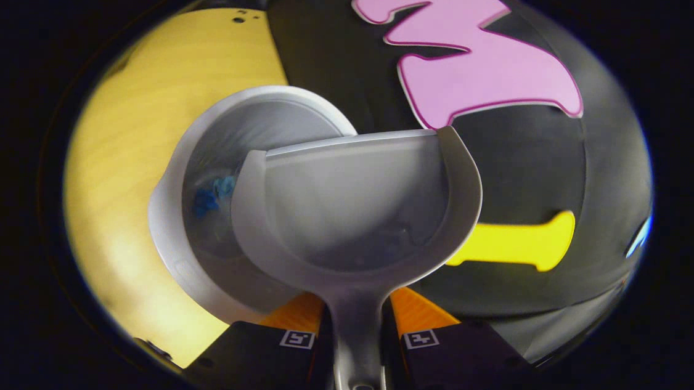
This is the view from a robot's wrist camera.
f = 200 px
A straight line from the dustpan located at <354, 204> to point <406, 204> would be 4cm long.
Looking through the camera, the dustpan located at <354, 204> is about 17cm away.
Along the camera's viewing axis, point <406, 204> is 16cm out.
Relative to the camera, point <368, 223> sits at a depth of 16cm.
